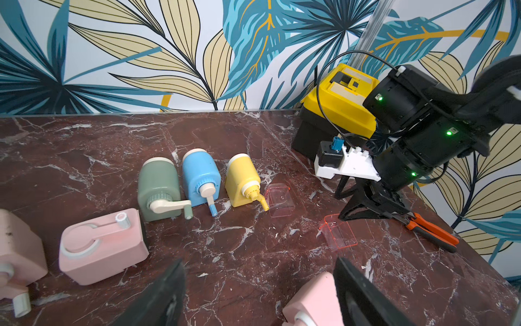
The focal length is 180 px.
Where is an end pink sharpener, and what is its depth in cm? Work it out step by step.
Position in the image: (102, 245)
Edges: (92, 218), (110, 276)
Size in the image = sqrt((110 - 92)**2 + (276 - 218)**2) = 61 px
Real size ~ 7.5 cm
Distance = focal length * real size / size in the image = 180 * 7.5 / 61 = 22.1 cm
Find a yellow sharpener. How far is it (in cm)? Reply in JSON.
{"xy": [243, 179], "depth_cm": 32.1}
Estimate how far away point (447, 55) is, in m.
0.511
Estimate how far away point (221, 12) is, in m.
0.447
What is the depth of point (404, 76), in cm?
24.1
